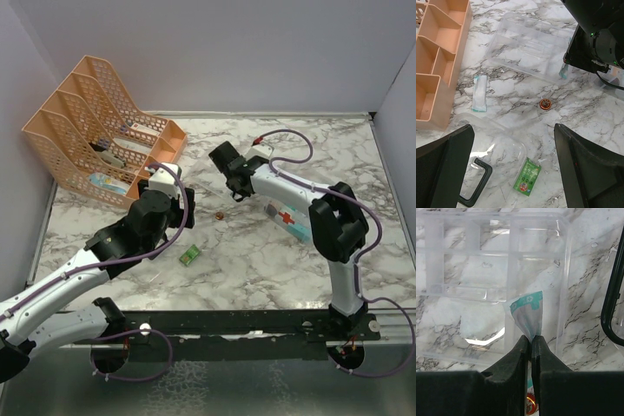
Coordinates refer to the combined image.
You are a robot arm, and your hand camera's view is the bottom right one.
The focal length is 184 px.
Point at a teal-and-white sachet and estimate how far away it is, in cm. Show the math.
Pixel: (529, 314)
Opposite edges: (512, 317), (542, 317)
Size in the image = 542 - 512 = 30 px
Physical size ≈ 2.3 cm
Depth = focal length × physical size / size in the image = 184 × 2.3 / 30 = 14.1 cm
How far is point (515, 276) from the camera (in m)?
0.202
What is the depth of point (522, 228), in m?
0.194
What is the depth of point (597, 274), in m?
0.189
